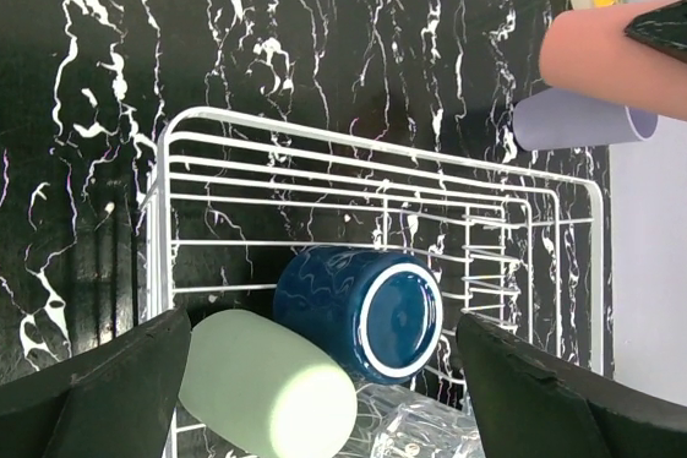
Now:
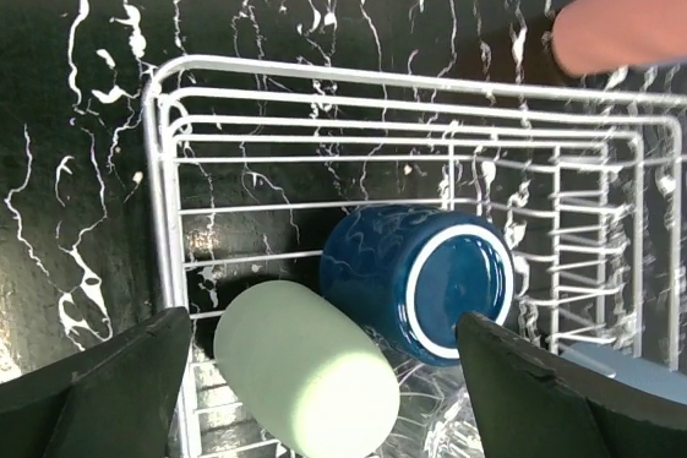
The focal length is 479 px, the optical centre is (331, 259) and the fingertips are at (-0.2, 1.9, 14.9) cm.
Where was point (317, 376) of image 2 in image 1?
[290, 386]
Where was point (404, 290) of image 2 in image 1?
[359, 317]
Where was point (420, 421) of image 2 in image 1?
[361, 437]
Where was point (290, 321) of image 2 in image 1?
[261, 340]
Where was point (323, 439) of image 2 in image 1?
[297, 442]
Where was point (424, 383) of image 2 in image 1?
[363, 404]
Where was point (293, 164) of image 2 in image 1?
[250, 206]
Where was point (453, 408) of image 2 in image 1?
[394, 422]
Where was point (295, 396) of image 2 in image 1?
[270, 406]
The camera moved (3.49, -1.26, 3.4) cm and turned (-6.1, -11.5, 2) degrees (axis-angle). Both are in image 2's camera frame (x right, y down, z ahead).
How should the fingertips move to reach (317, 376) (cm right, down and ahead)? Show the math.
In image 1: (290, 386)
Lens distortion: small
Without the rotation = (290, 386) rotated by (6.1, 11.5, -2) degrees = (390, 333)
Parallax in x = 390 - 317 = 73 px
Pixels from centre = 390 - 331 = 59 px
Depth = (focal length · move right - pixels from centre · move ahead) / parallax = (479 · 3.49 - 59 · 3.4) / 73 = (1671.71 - 200.6) / 73 = 1471.11 / 73 = 20.2 cm
Right of the camera = (x - centre x) · depth / focal length = (317 - 331) · 20.2 / 479 = -0.6 cm
Down from the camera = (y - centre y) · depth / focal length = (376 - 259) · 20.2 / 479 = 4.9 cm
Offset = (right, down, depth) - fingertips = (-0.6, 4.9, 20.2) - (-0.2, 1.9, 14.9) = (-0.4, 3.0, 5.3) cm
Between the fingers? no
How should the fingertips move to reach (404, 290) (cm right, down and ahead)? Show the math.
In image 1: (359, 317)
Lens distortion: small
Without the rotation = (359, 317) rotated by (6.1, 11.5, -2) degrees = (459, 264)
Parallax in x = 459 - 404 = 55 px
Pixels from centre = 459 - 331 = 128 px
Depth = (focal length · move right - pixels from centre · move ahead) / parallax = (479 · 3.49 - 128 · 3.4) / 55 = (1671.71 - 435.2) / 55 = 1236.51 / 55 = 22.5 cm
Right of the camera = (x - centre x) · depth / focal length = (404 - 331) · 22.5 / 479 = 3.4 cm
Down from the camera = (y - centre y) · depth / focal length = (290 - 259) · 22.5 / 479 = 1.5 cm
Offset = (right, down, depth) - fingertips = (3.4, 1.5, 22.5) - (-0.2, 1.9, 14.9) = (3.6, -0.4, 7.6) cm
Between the fingers? no
